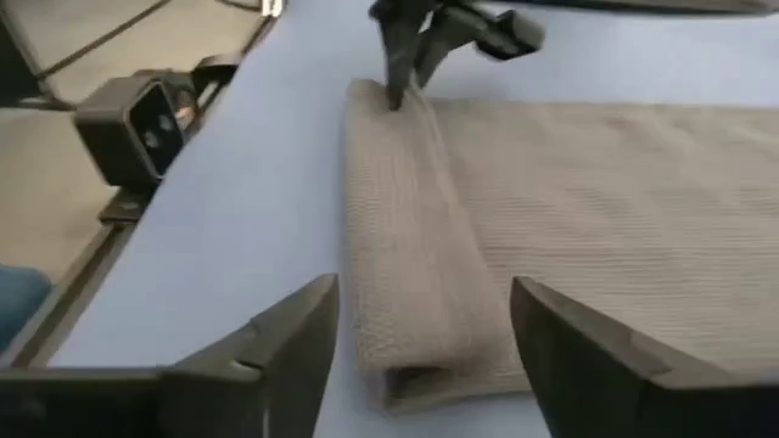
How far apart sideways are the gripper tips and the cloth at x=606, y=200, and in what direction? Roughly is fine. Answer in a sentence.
The arm's lateral step to align the jaws with the cloth at x=606, y=200 is 5 inches right.
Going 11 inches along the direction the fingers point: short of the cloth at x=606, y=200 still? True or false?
False.
